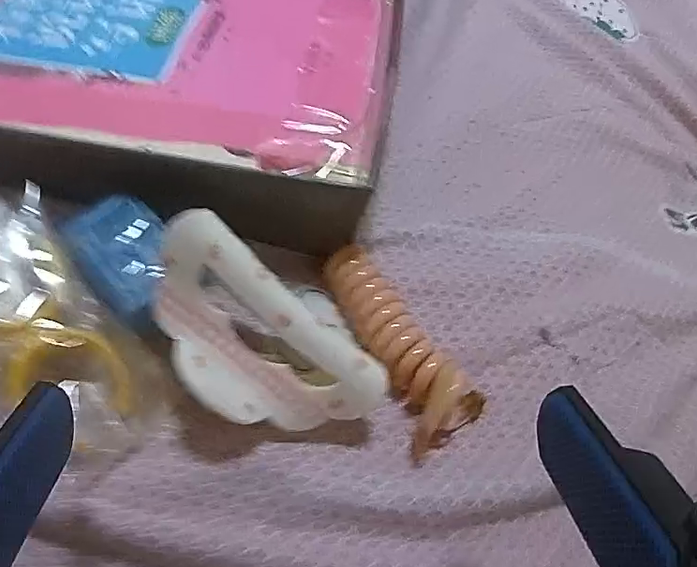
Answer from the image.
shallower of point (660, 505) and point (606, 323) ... point (660, 505)
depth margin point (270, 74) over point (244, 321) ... 10.1cm
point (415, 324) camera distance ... 18.7cm
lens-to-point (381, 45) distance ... 26.8cm
